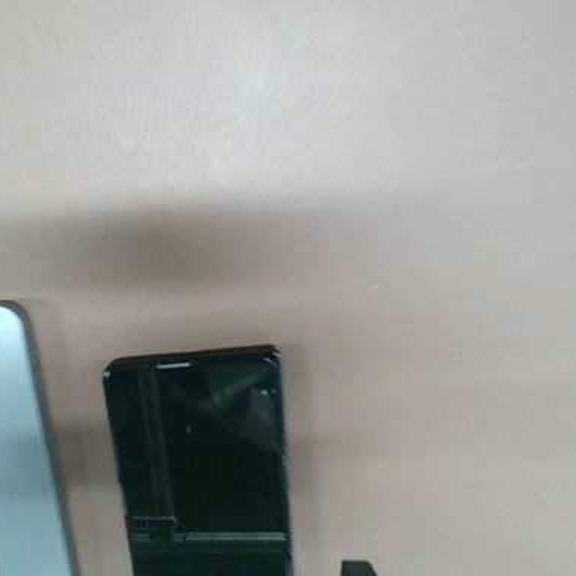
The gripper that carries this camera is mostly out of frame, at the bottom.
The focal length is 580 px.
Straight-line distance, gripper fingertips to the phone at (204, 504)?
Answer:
Roughly 7.3 cm.
